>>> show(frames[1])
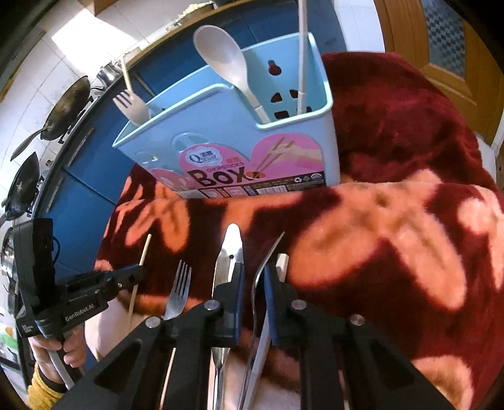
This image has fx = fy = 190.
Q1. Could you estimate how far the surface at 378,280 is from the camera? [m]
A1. ~0.099 m

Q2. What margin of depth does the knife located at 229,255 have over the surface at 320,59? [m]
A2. ~0.065 m

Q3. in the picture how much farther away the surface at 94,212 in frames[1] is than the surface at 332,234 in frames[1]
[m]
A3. ~0.406 m

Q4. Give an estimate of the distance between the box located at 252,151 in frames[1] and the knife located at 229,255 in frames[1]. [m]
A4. ~0.080 m

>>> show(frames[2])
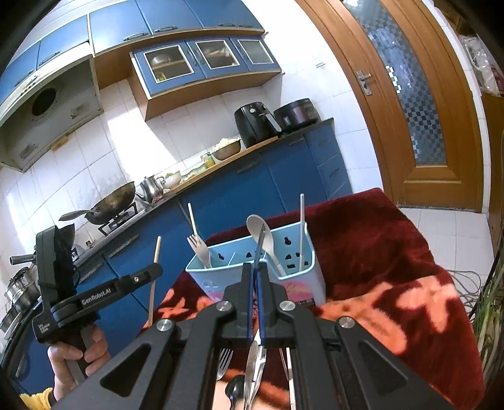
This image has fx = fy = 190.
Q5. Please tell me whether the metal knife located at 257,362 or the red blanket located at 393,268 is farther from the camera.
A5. The red blanket

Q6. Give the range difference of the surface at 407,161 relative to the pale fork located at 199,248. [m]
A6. ~0.659 m

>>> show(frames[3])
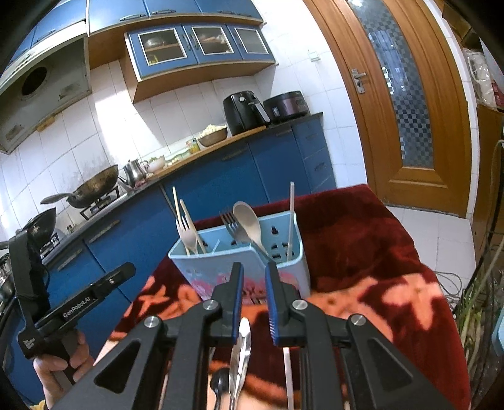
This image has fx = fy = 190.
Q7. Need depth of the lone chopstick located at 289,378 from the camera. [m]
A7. ~0.148 m

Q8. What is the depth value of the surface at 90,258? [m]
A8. ~0.518 m

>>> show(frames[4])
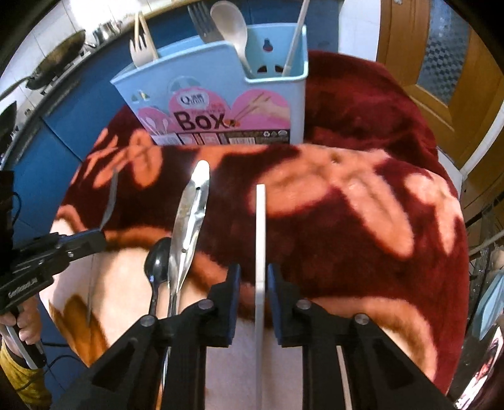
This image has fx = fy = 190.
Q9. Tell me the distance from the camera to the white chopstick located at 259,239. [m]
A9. ~0.131 m

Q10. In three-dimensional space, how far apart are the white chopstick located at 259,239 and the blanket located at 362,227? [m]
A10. ~0.076 m

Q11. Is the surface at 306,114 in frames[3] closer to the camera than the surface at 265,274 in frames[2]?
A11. No

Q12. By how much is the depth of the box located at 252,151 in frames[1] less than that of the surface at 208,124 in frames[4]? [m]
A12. 0.040 m

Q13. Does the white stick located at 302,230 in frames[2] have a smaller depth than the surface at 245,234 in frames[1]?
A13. No

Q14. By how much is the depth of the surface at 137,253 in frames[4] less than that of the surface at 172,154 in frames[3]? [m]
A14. 0.951 m

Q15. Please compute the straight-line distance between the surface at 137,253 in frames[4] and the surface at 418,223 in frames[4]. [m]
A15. ~0.245 m

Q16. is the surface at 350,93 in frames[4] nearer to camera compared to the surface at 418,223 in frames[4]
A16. No

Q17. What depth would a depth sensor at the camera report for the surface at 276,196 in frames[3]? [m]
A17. ~1.081 m

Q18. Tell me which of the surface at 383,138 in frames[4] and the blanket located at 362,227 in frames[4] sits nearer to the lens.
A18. The blanket located at 362,227 in frames[4]

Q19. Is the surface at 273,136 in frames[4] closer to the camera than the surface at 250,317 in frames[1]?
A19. No

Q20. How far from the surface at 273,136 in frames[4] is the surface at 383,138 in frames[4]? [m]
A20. ~0.135 m

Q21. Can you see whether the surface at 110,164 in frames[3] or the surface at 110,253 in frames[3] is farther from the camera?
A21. The surface at 110,164 in frames[3]

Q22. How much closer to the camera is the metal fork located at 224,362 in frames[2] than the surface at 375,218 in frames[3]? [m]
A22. 0.102 m

